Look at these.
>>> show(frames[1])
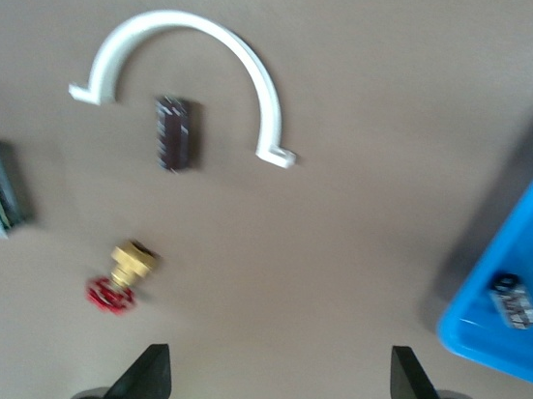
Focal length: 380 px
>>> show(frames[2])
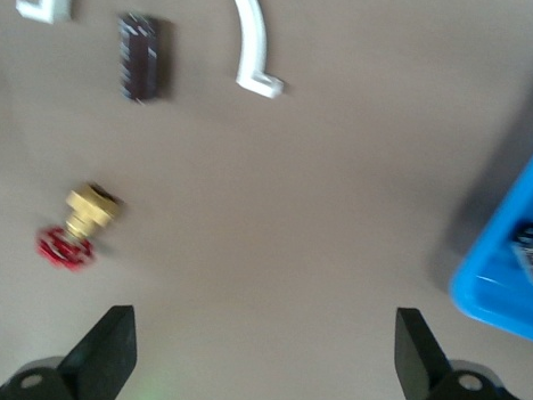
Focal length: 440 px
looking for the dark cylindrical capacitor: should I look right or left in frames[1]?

Left

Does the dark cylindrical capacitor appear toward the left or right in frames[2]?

Left

